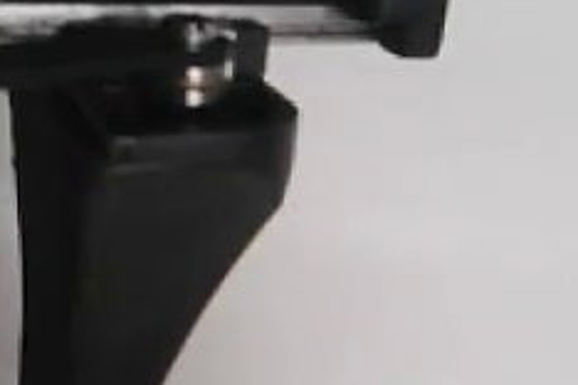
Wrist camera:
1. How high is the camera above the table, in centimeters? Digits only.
17.8
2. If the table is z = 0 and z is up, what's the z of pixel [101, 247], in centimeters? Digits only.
6.9
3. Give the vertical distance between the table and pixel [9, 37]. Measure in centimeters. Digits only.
8.0
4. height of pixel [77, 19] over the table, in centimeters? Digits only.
7.8
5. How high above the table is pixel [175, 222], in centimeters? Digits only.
7.1
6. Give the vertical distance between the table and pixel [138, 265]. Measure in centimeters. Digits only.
6.6
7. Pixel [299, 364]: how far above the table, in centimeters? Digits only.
0.0
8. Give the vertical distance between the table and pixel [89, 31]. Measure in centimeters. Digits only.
8.0
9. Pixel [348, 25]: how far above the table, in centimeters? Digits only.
7.0
